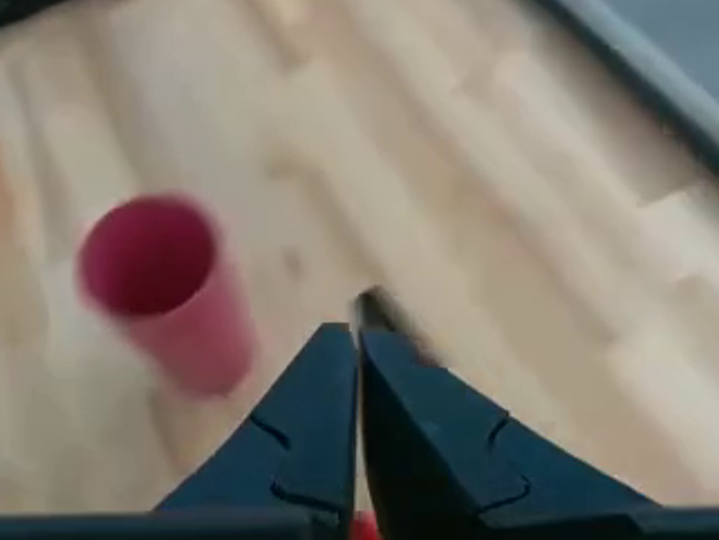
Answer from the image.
Q1. Give me the depth of the point at (377,245). Use millimeters. Just the number.
A1. 507

Q2. Work out how much farther the point at (90,122) lies from the camera than the point at (549,346) does. Use millimeters. Just the number.
A2. 120

Q3. In this picture, how far from the camera is the point at (581,166)? Use millimeters. Just the number.
A3. 528

